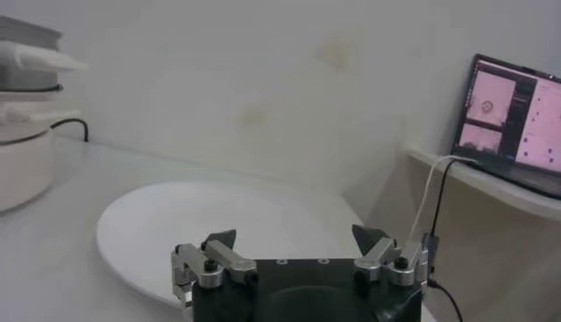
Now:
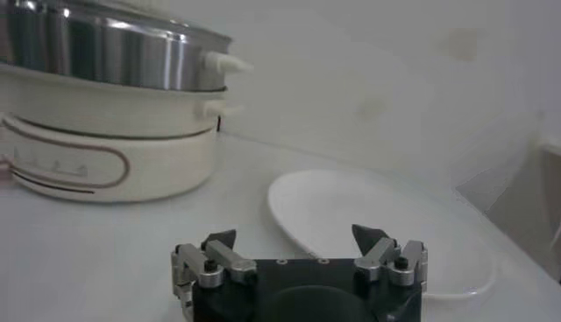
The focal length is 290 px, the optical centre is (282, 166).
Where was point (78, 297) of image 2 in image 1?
out of view
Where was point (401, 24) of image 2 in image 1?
[279, 34]
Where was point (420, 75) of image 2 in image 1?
[300, 84]
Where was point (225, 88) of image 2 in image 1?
[59, 88]
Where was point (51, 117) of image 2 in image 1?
out of view
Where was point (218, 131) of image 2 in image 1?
[89, 139]
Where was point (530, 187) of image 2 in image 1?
[400, 188]
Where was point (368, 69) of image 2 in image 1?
[250, 76]
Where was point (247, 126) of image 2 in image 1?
[124, 133]
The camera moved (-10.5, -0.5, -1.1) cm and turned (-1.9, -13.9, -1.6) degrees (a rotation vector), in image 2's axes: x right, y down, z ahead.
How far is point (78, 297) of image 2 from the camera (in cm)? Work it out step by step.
Same point in image 1: out of view, so can't triangulate
Estimated depth ≈ 23.5 cm
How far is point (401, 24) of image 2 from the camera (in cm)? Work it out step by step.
Same point in image 1: (279, 34)
Lens distortion: small
Corrected for the turn = (279, 34) rotated by (1.9, 13.9, 1.6) degrees = (355, 19)
Shift in x = 355 − 401 = -46 px
Pixels from centre = 355 − 282 = 73 px
Depth = (focal length × move right − pixels from centre × move ahead) ÷ shift = (290 × (-10.5) − 73 × (-1.1)) ÷ (-46) = (-3045 − (-80.3)) ÷ (-46) = -2964.7 ÷ (-46) = 64.5 cm
